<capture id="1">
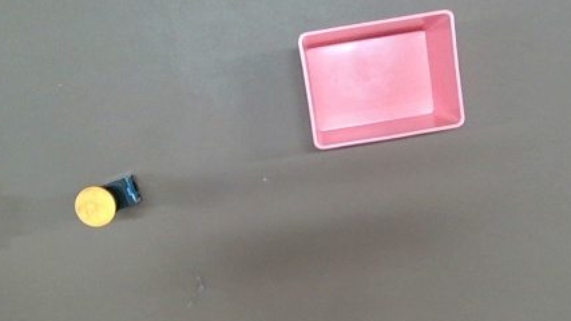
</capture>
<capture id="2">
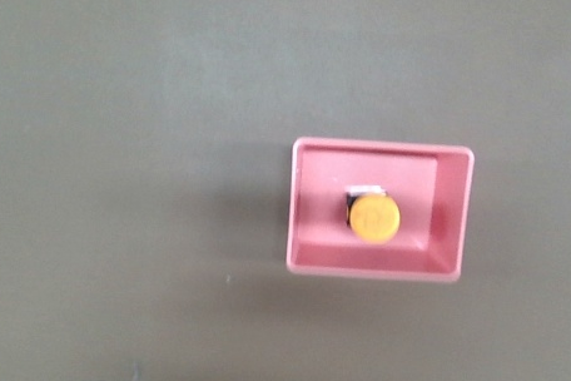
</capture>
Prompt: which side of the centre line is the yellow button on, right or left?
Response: Right

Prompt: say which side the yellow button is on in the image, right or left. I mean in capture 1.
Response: Left

